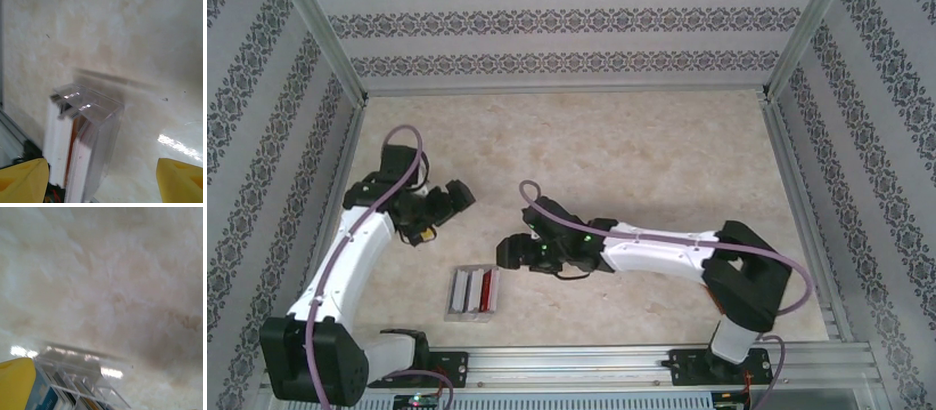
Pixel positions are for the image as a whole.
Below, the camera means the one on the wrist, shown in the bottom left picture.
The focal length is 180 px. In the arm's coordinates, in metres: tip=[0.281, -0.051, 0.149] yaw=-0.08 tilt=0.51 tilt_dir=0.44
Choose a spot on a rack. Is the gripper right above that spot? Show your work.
Rack: at (86, 376)
Going straight down, the gripper lands at: (73, 310)
Gap right in the picture ~ 0.013 m
Gap up in the picture ~ -0.095 m
Picture right, in the arm's axes = (cos(yaw), sin(yaw)) = (cos(-0.08), sin(-0.08)) = (0.997, -0.080)
Picture up, in the arm's axes = (-sin(yaw), cos(yaw)) = (0.080, 0.997)
Move = gap right * picture right + gap up * picture up = 0.013 * (0.997, -0.080) + (-0.095) * (0.080, 0.997) = (0.005, -0.096) m
Target = tip + move = (0.281, -0.051) + (0.005, -0.096) = (0.286, -0.147) m
Length of the move = sqrt(0.005**2 + (-0.096)**2) = 0.096 m
Lined up (within 0.02 m)? 0.096 >= 0.02, so no
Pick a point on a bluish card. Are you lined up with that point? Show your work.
Bluish card: at (47, 399)
Going straight down, the gripper lands at: (73, 310)
Gap right in the picture ~ -0.038 m
Gap up in the picture ~ -0.083 m
Picture right, in the arm's axes = (cos(yaw), sin(yaw)) = (cos(-0.08), sin(-0.08)) = (0.997, -0.080)
Picture up, in the arm's axes = (-sin(yaw), cos(yaw)) = (0.080, 0.997)
Move = gap right * picture right + gap up * picture up = -0.038 * (0.997, -0.080) + (-0.083) * (0.080, 0.997) = (-0.045, -0.080) m
Target = tip + move = (0.281, -0.051) + (-0.045, -0.080) = (0.236, -0.131) m
Length of the move = sqrt((-0.045)**2 + (-0.080)**2) = 0.092 m
Lined up (within 0.02 m)? 0.092 >= 0.02, so no
